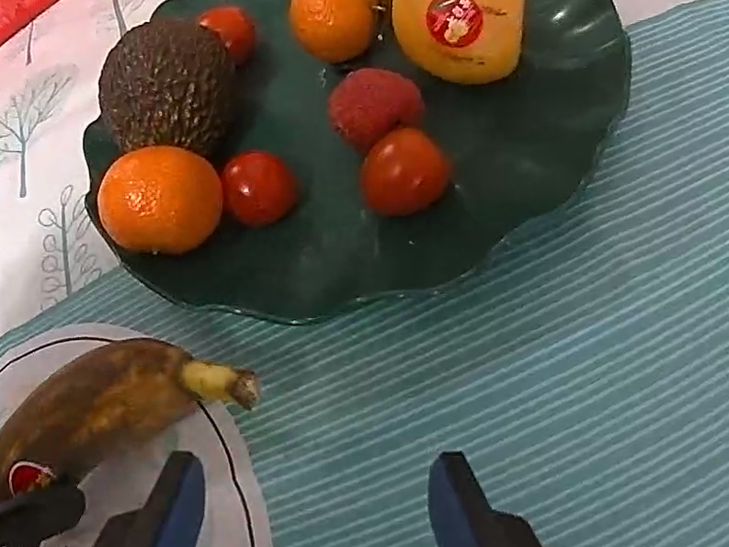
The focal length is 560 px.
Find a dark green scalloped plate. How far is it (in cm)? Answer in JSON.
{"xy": [520, 140], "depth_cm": 17.9}
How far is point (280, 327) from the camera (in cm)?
20.3
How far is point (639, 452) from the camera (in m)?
0.146
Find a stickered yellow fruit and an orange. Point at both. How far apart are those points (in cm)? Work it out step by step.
Stickered yellow fruit: pixel (459, 6), depth ≈ 16.8 cm
Orange: pixel (157, 193), depth ≈ 18.4 cm
Difference in the image plane ≈ 12.2 cm
Depth difference = 18.4 − 16.8 = 1.6 cm
Total distance = √(difference in the image plane² + depth difference²) = √(12.2² + 1.6²) = 12.3 cm
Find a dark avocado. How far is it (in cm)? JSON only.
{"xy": [167, 82], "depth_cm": 20.2}
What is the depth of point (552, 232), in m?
0.180
